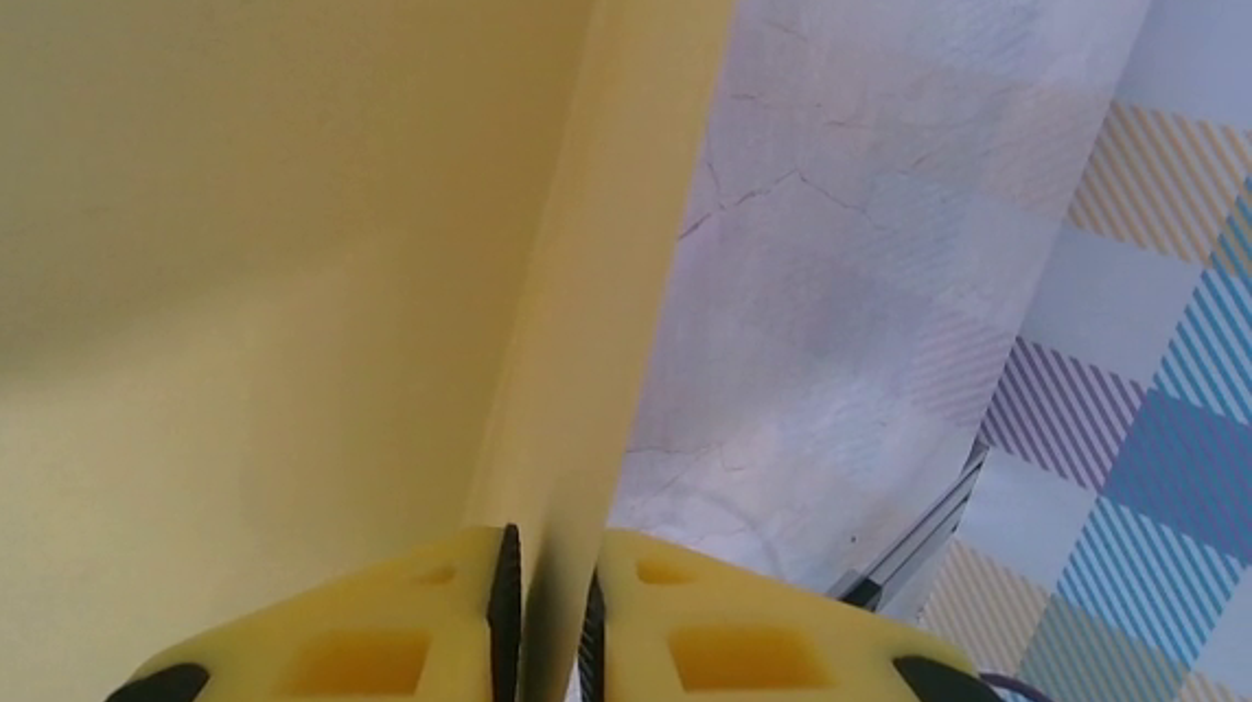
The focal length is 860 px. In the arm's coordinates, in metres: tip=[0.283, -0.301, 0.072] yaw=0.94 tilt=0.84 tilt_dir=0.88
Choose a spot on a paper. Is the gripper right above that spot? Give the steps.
Paper: pixel (246, 156)
Where the gripper would land: (267, 369)
Error right in the image ≈ 0.002 m
Error up in the image ≈ 0.033 m
Image right, in the arm's axes = (cos(yaw), sin(yaw)) = (cos(0.94), sin(0.94)) = (0.590, 0.808)
Image up, in the arm's axes = (-sin(yaw), cos(yaw)) = (-0.808, 0.590)
Move = error right × image right + error up × image up = 0.002 × (0.590, 0.808) + 0.033 × (-0.808, 0.590) = (-0.025, 0.021) m
Goal = tip + move = (0.283, -0.301) + (-0.025, 0.021) = (0.258, -0.280) m
Distance to move = √((-0.025)² + 0.021²) = 0.033 m
Lined up (within 0.02 m)? 0.033 ≥ 0.02, so no
